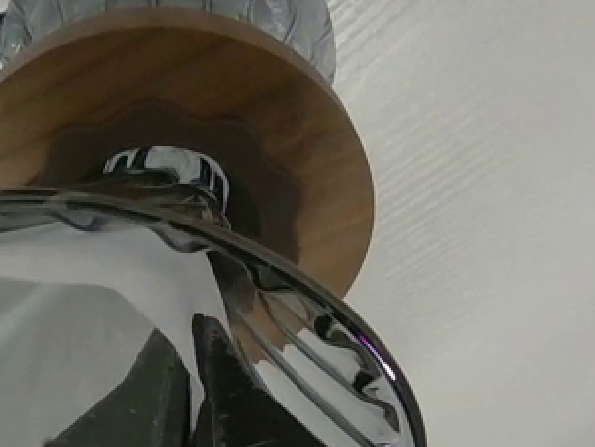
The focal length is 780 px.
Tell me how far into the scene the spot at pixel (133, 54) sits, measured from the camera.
6.3 inches

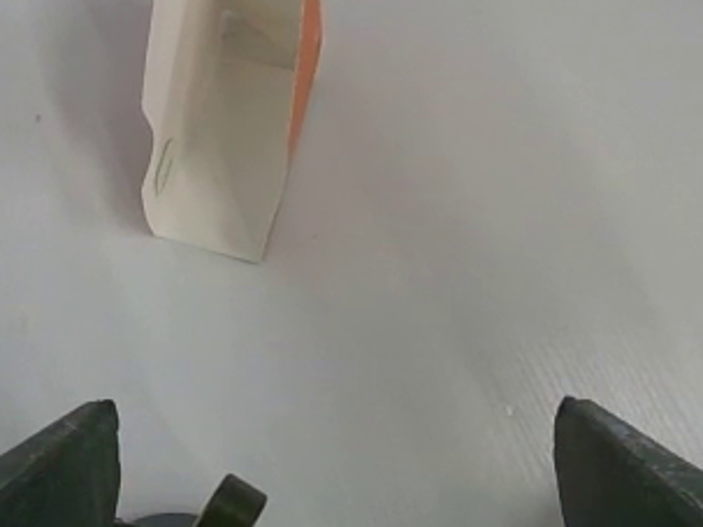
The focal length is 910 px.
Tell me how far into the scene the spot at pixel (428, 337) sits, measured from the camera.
17.8 inches

